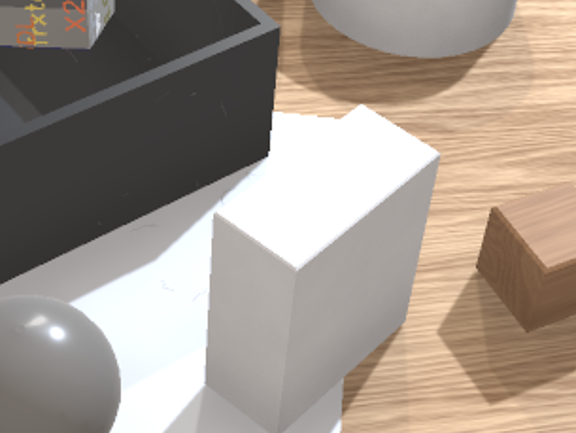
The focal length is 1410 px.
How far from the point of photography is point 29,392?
1.554 feet

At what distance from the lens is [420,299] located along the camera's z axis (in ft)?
1.96

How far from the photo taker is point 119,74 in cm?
67.6

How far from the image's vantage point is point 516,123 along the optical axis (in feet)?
2.23

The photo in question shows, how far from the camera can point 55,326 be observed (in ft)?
1.60

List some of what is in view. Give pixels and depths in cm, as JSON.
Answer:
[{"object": "ball", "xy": [25, 388], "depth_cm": 47.3}, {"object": "box", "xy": [316, 267], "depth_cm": 48.2}]
